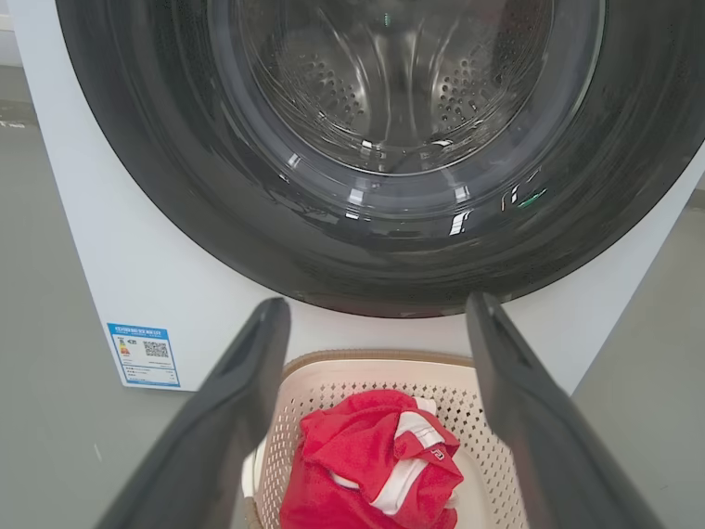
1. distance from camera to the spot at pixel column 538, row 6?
Somewhere near 13.1 inches.
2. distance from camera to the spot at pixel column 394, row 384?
Somewhere near 21.9 inches.
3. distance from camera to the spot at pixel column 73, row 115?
Somewhere near 15.3 inches.
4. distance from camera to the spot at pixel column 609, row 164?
Somewhere near 14.8 inches.
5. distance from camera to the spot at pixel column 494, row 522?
Somewhere near 20.4 inches.
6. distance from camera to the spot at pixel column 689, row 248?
Somewhere near 46.2 inches.
